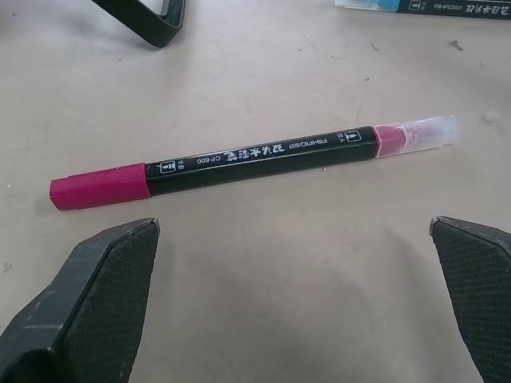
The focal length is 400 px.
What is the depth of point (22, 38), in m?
0.184
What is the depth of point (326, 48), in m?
0.178
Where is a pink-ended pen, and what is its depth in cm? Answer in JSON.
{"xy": [242, 156], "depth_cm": 12.9}
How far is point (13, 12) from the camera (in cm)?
19.9
